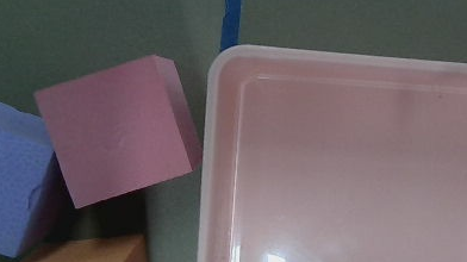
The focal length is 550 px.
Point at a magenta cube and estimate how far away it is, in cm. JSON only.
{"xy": [119, 122], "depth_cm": 26.1}
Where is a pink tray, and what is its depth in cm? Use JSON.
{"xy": [439, 243], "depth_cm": 34.1}
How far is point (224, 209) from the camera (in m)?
0.322
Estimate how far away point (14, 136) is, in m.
0.261
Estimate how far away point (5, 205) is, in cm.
26.5
